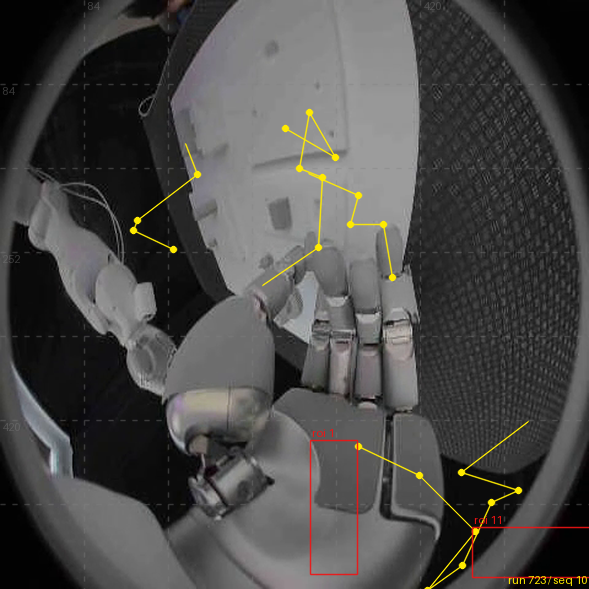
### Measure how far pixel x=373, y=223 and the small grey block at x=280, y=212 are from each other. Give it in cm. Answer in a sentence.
Taking depth into account, pixel x=373, y=223 and the small grey block at x=280, y=212 are 8.2 centimeters apart.

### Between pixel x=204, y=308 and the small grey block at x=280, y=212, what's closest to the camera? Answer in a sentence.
Checking pixel x=204, y=308 against the small grey block at x=280, y=212, the one with less depth is the small grey block at x=280, y=212.

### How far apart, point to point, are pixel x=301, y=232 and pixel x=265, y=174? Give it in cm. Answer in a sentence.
The distance from pixel x=301, y=232 to pixel x=265, y=174 is 6.6 centimeters.

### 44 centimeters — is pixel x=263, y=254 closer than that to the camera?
yep

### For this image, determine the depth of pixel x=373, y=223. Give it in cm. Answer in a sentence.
Pixel x=373, y=223 is at a depth of 12.0 centimeters.

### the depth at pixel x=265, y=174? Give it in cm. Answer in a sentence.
Pixel x=265, y=174 lies at roughly 16.0 centimeters from the camera.

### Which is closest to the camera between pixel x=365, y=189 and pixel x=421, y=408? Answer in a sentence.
Of pixel x=365, y=189 and pixel x=421, y=408, the lower depth value goes to pixel x=365, y=189.

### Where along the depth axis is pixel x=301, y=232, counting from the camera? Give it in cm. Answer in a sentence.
Pixel x=301, y=232 sits 16.2 centimeters from the camera.

